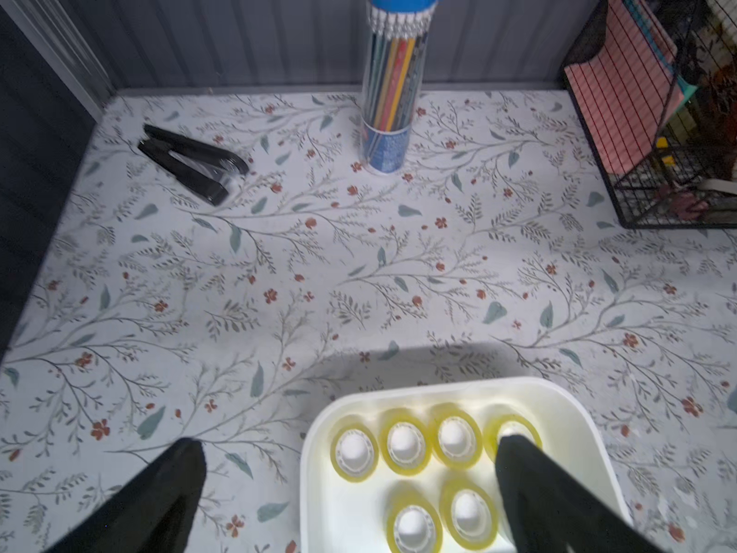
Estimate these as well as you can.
Operator: How far away from the viewer does the spot at pixel (482, 332) sit? Spell it out.
Robot: Thirty-six centimetres
Operator: Of the spot at pixel (108, 109) and the spot at pixel (174, 323), which has the smaller depth?
Robot: The spot at pixel (174, 323)
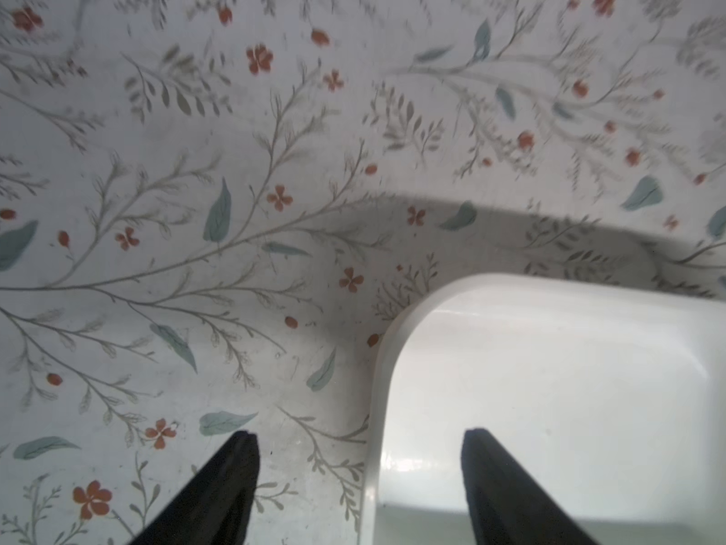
Operator: How far away from the viewer does the spot at pixel (639, 344) sit? Spell it out.
Robot: Twenty centimetres
Operator: Of the spot at pixel (245, 328) and the spot at pixel (611, 93), which has the smaller depth?
Robot: The spot at pixel (245, 328)
